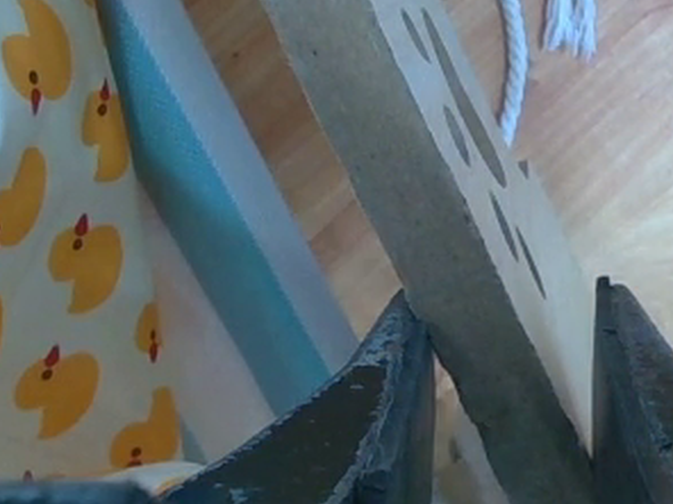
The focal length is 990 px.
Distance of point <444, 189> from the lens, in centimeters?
Around 12.1 cm
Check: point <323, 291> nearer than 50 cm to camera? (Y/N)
Y
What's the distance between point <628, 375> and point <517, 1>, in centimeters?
Around 23.3 cm
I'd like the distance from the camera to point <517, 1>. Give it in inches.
Around 12.3 in
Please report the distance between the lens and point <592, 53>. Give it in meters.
Around 0.314 m
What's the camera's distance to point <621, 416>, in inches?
Around 3.8 in
